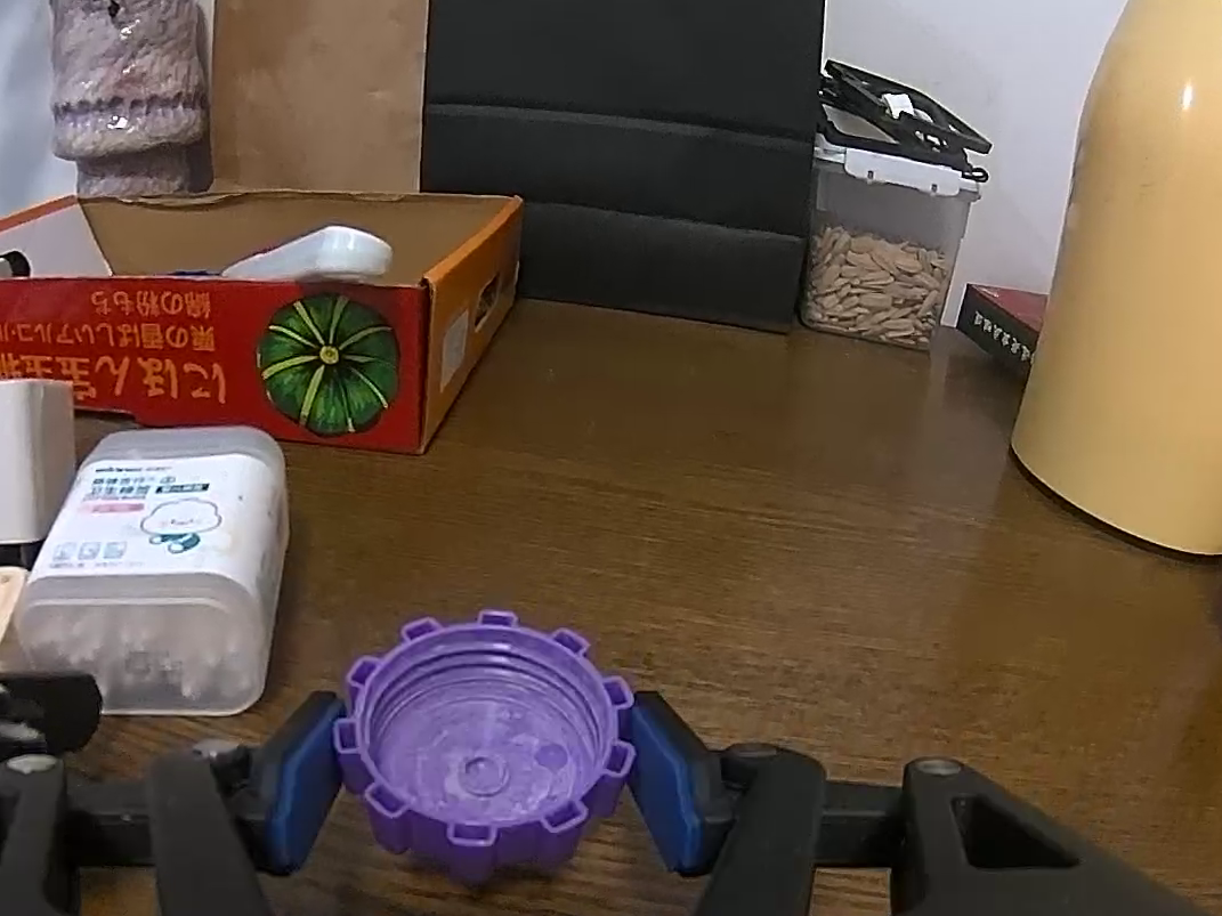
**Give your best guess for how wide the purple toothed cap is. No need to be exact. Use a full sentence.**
The estimated width of the purple toothed cap is 5 centimeters.

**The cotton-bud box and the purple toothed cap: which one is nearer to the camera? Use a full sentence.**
Looking at the cotton-bud box and the purple toothed cap, what sits nearer the lens is the purple toothed cap.

